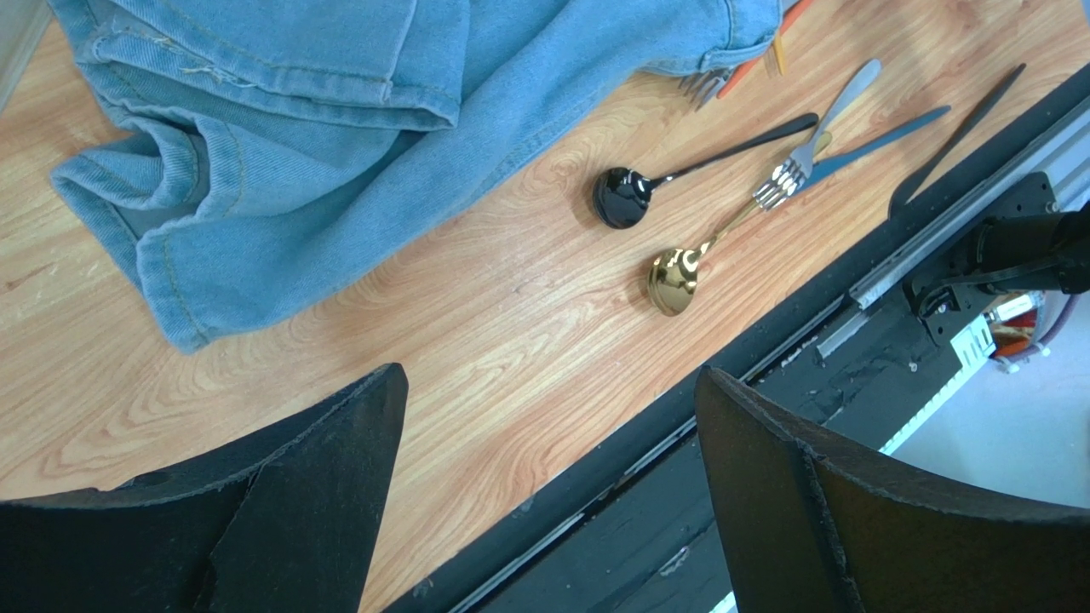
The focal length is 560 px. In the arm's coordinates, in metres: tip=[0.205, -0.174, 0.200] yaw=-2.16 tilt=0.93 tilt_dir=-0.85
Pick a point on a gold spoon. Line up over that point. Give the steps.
Gold spoon: at (671, 277)
Going straight down, the gripper lands at: (445, 345)
Gap right in the picture ≈ 0.141 m
Gap up in the picture ≈ 0.045 m
Picture right, in the arm's axes = (cos(yaw), sin(yaw)) = (cos(-2.16), sin(-2.16)) = (-0.556, -0.831)
Picture up, in the arm's axes = (-sin(yaw), cos(yaw)) = (0.831, -0.556)
Move = gap right × picture right + gap up × picture up = 0.141 × (-0.556, -0.831) + 0.045 × (0.831, -0.556) = (-0.041, -0.142) m
Goal = tip + move = (0.205, -0.174) + (-0.041, -0.142) = (0.164, -0.316) m
Length of the move = √((-0.041)² + (-0.142)²) = 0.148 m
Already lined up (within 0.02 m)? 0.148 ≥ 0.02, so no
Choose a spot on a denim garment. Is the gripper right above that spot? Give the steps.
Denim garment: at (301, 103)
Going straight down, the gripper lands at: (445, 345)
Gap right in the picture ≈ -0.079 m
Gap up in the picture ≈ 0.124 m
Picture right, in the arm's axes = (cos(yaw), sin(yaw)) = (cos(-2.16), sin(-2.16)) = (-0.556, -0.831)
Picture up, in the arm's axes = (-sin(yaw), cos(yaw)) = (0.831, -0.556)
Move = gap right × picture right + gap up × picture up = -0.079 × (-0.556, -0.831) + 0.124 × (0.831, -0.556) = (0.147, -0.003) m
Goal = tip + move = (0.205, -0.174) + (0.147, -0.003) = (0.352, -0.177) m
Length of the move = √(0.147² + (-0.003)²) = 0.147 m
Lined up (within 0.02 m)? 0.147 ≥ 0.02, so no
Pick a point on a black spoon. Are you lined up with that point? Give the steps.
Black spoon: at (622, 186)
Going straight down, the gripper lands at: (445, 345)
Gap right in the picture ≈ 0.104 m
Gap up in the picture ≈ 0.100 m
Picture right, in the arm's axes = (cos(yaw), sin(yaw)) = (cos(-2.16), sin(-2.16)) = (-0.556, -0.831)
Picture up, in the arm's axes = (-sin(yaw), cos(yaw)) = (0.831, -0.556)
Move = gap right × picture right + gap up × picture up = 0.104 × (-0.556, -0.831) + 0.100 × (0.831, -0.556) = (0.025, -0.142) m
Goal = tip + move = (0.205, -0.174) + (0.025, -0.142) = (0.230, -0.316) m
Length of the move = √(0.025² + (-0.142)²) = 0.144 m
Lined up (within 0.02 m)? 0.144 ≥ 0.02, so no
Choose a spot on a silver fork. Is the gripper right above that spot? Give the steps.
Silver fork: at (793, 171)
Going straight down, the gripper lands at: (445, 345)
Gap right in the picture ≈ 0.246 m
Gap up in the picture ≈ 0.126 m
Picture right, in the arm's axes = (cos(yaw), sin(yaw)) = (cos(-2.16), sin(-2.16)) = (-0.556, -0.831)
Picture up, in the arm's axes = (-sin(yaw), cos(yaw)) = (0.831, -0.556)
Move = gap right × picture right + gap up × picture up = 0.246 × (-0.556, -0.831) + 0.126 × (0.831, -0.556) = (-0.032, -0.274) m
Goal = tip + move = (0.205, -0.174) + (-0.032, -0.274) = (0.173, -0.448) m
Length of the move = √((-0.032)² + (-0.274)²) = 0.276 m
Lined up (within 0.02 m)? 0.276 ≥ 0.02, so no
